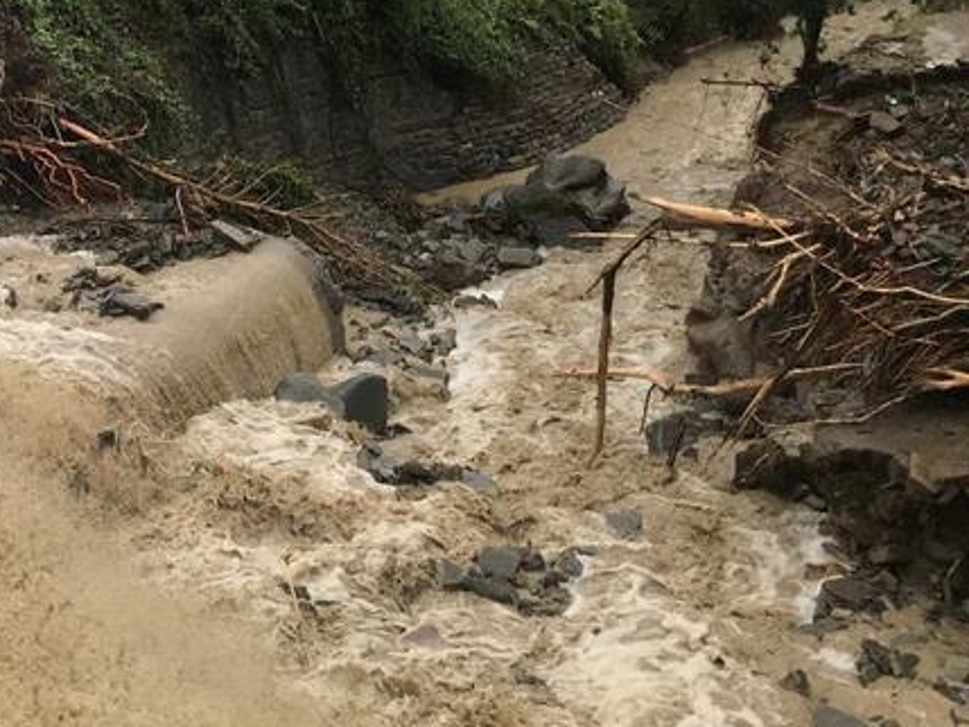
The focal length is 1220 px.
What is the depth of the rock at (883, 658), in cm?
756.2
